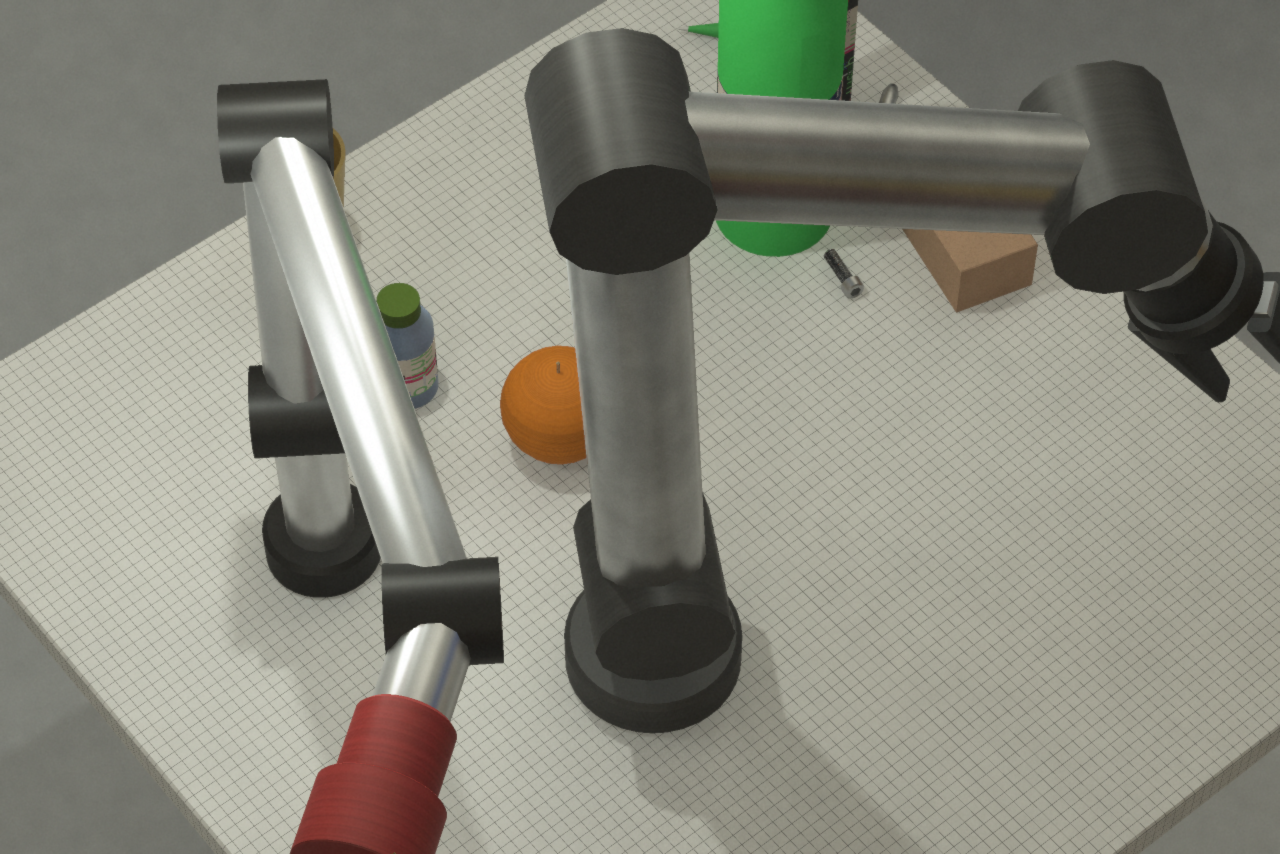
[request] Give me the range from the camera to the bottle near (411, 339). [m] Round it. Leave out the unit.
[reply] 2.2
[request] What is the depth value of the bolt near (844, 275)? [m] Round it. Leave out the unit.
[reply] 2.3
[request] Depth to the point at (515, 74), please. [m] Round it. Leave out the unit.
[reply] 2.5
